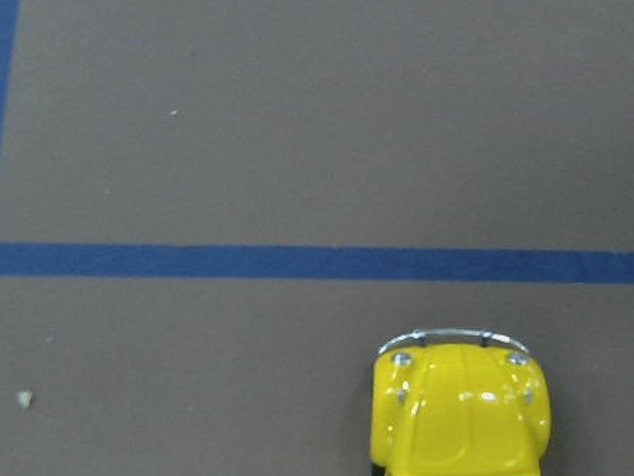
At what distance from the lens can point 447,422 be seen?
169 millimetres

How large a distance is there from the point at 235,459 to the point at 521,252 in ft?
0.35

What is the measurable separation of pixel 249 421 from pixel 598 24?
170 mm

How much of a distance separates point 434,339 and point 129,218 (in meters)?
0.10

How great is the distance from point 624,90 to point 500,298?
0.267 ft

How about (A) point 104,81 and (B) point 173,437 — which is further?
(A) point 104,81

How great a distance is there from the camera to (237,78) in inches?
8.66

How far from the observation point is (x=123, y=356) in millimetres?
203

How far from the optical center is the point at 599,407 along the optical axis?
7.76 inches

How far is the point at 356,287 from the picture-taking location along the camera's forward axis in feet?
0.68

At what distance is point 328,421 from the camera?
0.650 ft

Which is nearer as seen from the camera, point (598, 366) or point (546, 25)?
point (598, 366)

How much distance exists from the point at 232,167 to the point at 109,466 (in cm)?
9.4

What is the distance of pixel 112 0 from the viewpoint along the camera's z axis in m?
0.23

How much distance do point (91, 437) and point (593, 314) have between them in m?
0.15

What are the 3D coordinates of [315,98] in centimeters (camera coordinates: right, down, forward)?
(0.0, -4.4, 21.8)

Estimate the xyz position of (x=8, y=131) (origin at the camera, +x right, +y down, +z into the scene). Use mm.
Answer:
(-95, -33, 217)

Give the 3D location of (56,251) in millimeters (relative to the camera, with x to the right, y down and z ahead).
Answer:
(-78, 4, 210)

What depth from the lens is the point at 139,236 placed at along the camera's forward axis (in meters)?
0.21

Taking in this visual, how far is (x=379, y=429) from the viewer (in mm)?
179
